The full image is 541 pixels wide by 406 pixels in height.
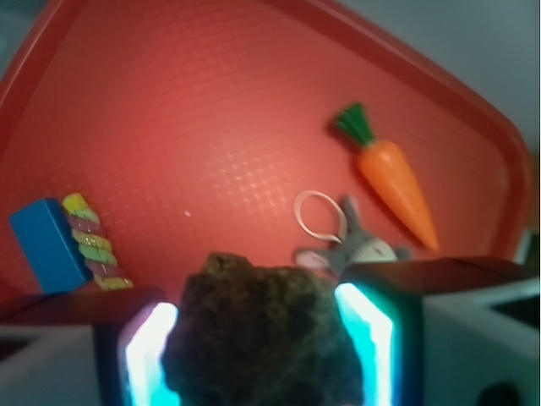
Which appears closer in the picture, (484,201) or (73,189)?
(73,189)

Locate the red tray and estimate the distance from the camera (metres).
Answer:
[211, 111], 0.192 metres

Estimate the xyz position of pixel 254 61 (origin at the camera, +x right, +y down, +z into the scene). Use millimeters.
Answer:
(-1, -104, 196)

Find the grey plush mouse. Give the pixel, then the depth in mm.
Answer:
(359,249), 179 mm

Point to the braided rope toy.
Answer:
(90, 246)

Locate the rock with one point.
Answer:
(259, 334)

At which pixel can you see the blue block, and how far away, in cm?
(47, 246), 16.5 cm

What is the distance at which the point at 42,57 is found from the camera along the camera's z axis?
0.563ft

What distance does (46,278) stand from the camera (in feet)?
0.544

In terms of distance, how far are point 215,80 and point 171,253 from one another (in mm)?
123

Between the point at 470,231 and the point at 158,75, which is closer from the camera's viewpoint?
the point at 158,75

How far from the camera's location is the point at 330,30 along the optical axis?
0.657ft

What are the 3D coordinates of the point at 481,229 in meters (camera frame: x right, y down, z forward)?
(0.188, 0.019, 0.221)

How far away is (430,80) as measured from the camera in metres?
0.206

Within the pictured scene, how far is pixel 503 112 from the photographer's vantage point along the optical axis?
0.725 feet

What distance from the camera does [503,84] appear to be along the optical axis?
0.226 metres

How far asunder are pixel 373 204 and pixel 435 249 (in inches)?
2.59

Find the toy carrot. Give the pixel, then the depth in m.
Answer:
[394,183], 0.190 m

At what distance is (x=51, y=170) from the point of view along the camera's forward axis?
17.8cm

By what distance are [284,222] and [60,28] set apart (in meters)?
0.205

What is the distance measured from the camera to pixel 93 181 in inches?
7.15

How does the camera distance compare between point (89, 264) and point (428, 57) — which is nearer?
point (89, 264)

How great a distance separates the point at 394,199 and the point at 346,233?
0.135 feet
